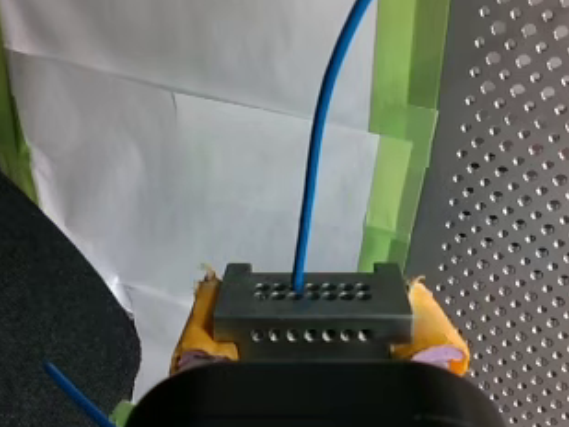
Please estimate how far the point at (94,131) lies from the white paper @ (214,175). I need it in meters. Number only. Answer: 0.135
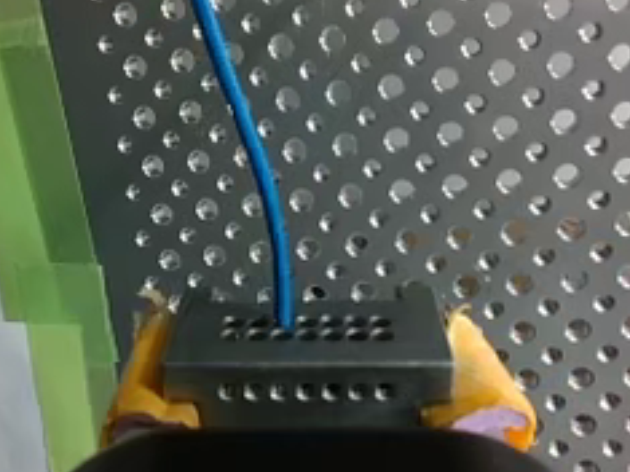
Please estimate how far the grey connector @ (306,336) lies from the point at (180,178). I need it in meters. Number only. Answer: 0.216
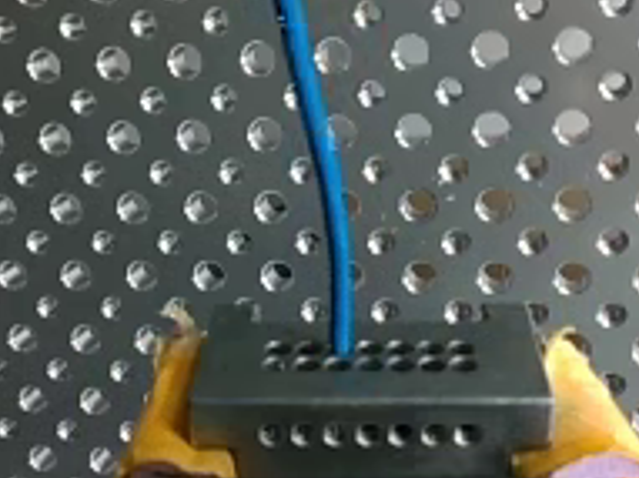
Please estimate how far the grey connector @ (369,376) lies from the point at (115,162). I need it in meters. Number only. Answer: 0.177
